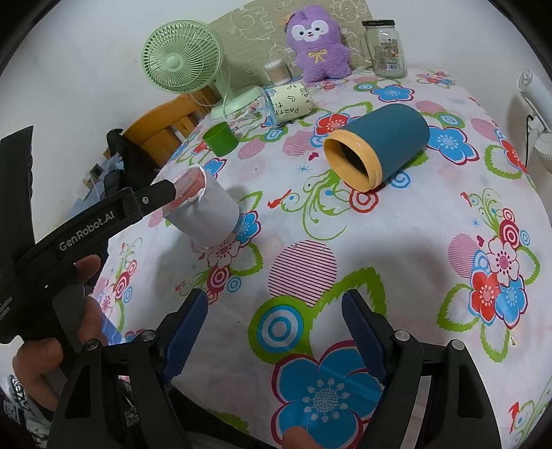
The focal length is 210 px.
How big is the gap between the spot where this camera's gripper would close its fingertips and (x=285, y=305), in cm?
4.0

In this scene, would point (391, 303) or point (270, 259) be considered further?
point (270, 259)

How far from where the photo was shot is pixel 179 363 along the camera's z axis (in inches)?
2.79

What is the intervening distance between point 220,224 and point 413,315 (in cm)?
19.1

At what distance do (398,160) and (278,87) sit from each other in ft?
0.773

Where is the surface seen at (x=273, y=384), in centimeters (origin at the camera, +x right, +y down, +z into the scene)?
(-0.1, 11.0, 13.0)

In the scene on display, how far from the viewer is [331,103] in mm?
317

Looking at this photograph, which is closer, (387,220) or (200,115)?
(387,220)

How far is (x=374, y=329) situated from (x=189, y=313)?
0.274ft

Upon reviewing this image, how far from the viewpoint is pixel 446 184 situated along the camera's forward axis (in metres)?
0.152

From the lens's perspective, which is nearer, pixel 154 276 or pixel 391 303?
pixel 391 303

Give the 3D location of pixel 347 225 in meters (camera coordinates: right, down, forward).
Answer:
(0.065, -0.010, 0.178)

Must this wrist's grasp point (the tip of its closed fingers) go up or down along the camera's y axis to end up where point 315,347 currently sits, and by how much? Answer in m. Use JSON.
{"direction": "down", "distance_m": 0.043}

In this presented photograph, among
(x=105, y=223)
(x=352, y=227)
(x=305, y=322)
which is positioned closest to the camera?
(x=105, y=223)

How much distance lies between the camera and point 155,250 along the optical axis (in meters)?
0.286

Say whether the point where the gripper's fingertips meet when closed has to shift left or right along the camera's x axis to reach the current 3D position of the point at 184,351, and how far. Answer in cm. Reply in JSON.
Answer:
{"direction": "left", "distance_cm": 4.1}

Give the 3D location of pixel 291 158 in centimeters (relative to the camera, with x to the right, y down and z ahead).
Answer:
(2.3, -10.3, 26.4)

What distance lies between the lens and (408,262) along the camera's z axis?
0.453 feet

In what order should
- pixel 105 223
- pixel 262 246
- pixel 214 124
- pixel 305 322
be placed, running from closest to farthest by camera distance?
pixel 105 223 < pixel 305 322 < pixel 262 246 < pixel 214 124

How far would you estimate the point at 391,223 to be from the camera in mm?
161

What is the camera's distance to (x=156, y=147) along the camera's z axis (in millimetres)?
875

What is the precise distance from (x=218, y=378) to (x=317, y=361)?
8.6 centimetres

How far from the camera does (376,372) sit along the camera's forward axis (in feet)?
0.211

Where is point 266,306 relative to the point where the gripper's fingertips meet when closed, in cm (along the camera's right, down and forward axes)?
(-0.7, 2.1, 4.0)

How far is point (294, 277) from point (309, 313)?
3.4 centimetres

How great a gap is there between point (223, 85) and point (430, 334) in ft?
2.196

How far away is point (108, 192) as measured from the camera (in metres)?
0.865
